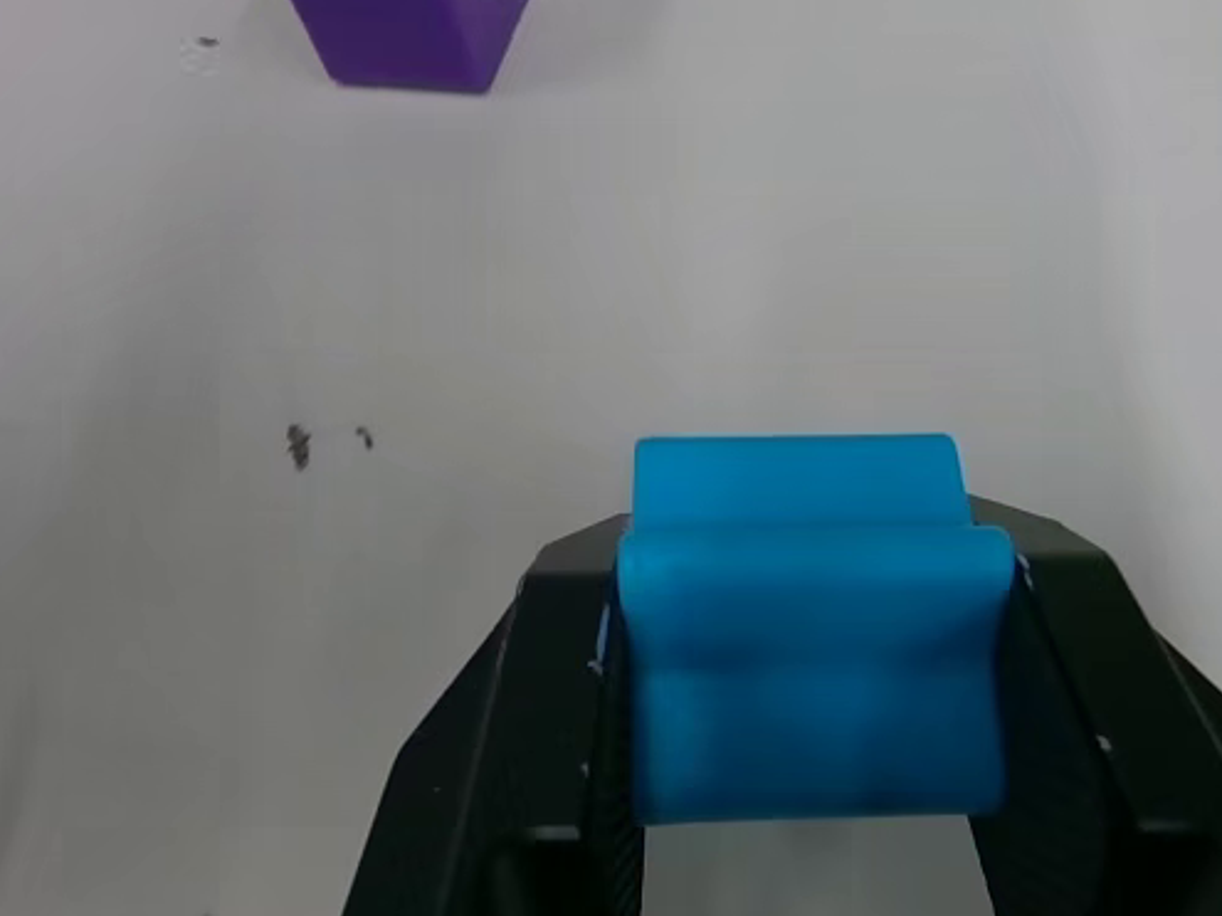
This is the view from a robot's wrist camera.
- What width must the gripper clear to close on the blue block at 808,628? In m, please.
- approximately 0.028 m
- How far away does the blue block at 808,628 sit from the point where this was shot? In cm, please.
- approximately 7.1 cm
